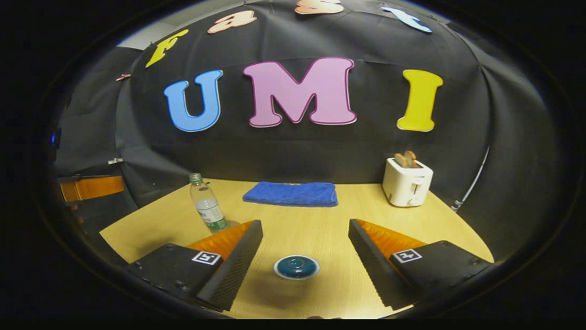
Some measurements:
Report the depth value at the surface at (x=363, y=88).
It's roughly 44.1cm from the lens.
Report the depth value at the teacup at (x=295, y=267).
It's roughly 27.1cm from the lens.
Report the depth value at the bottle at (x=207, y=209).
It's roughly 32.7cm from the lens.
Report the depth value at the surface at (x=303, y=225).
It's roughly 45.7cm from the lens.
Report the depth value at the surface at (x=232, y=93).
It's roughly 52.0cm from the lens.
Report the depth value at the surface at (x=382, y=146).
It's roughly 54.0cm from the lens.
